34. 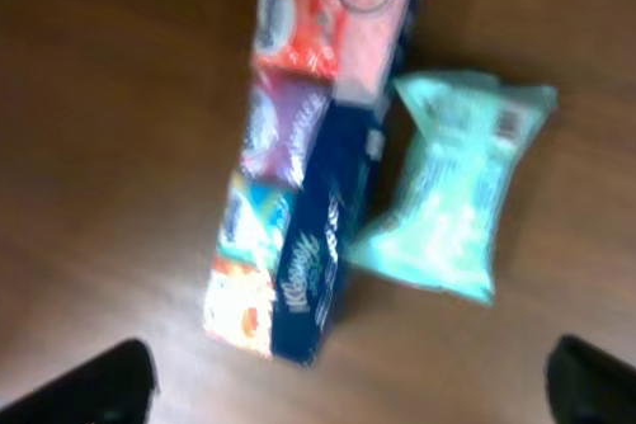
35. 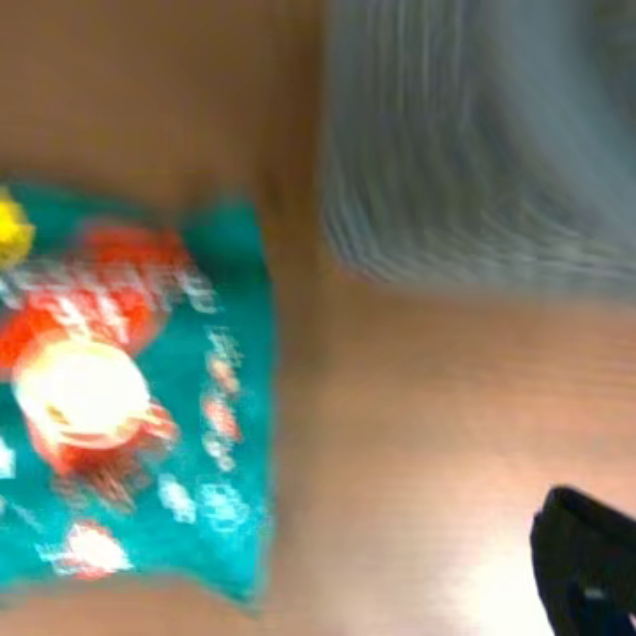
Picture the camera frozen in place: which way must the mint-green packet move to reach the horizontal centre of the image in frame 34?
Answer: left
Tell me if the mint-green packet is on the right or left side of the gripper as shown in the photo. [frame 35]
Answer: left
